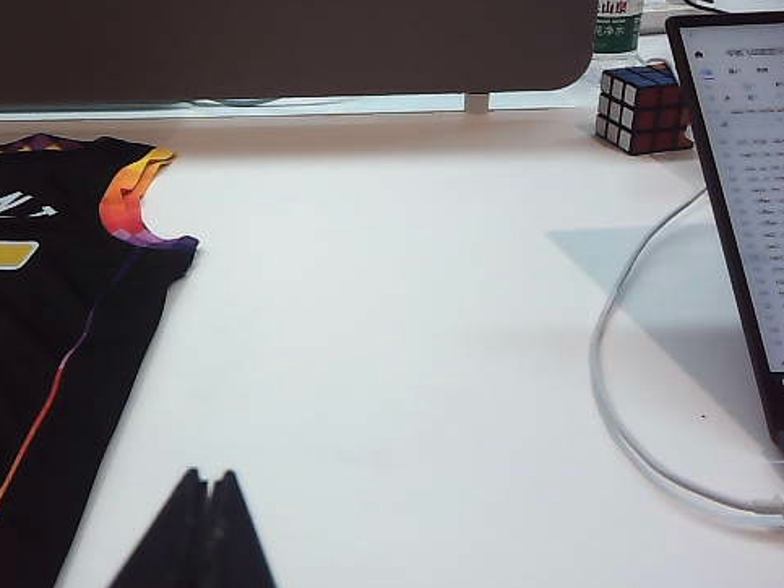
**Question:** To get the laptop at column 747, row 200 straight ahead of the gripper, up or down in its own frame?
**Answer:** down

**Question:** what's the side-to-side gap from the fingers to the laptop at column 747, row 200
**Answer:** right: 21.5cm

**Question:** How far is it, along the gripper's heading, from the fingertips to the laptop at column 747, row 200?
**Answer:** around 23.4cm

